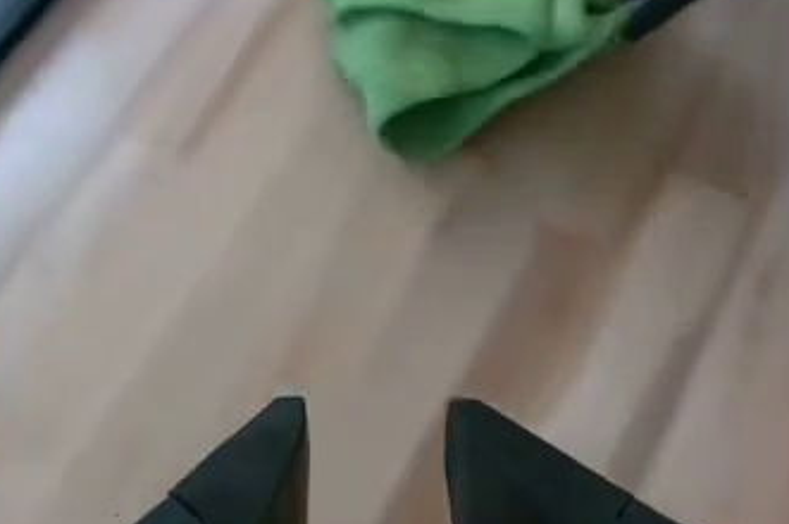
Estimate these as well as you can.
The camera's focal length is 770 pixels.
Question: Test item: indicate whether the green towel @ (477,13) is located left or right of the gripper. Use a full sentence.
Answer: In this image, the green towel @ (477,13) sits on the gripper's right.

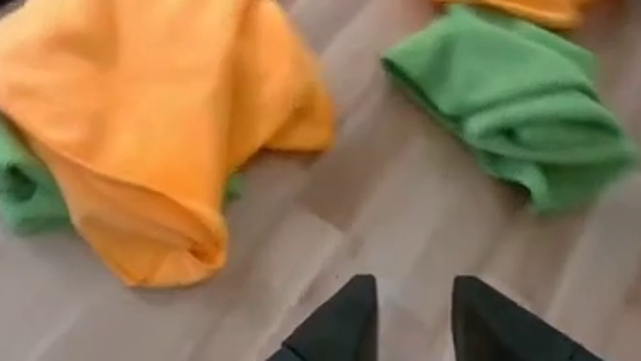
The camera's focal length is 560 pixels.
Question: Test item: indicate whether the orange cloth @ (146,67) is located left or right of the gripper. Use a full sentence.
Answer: In this image, the orange cloth @ (146,67) sits on the gripper's left.

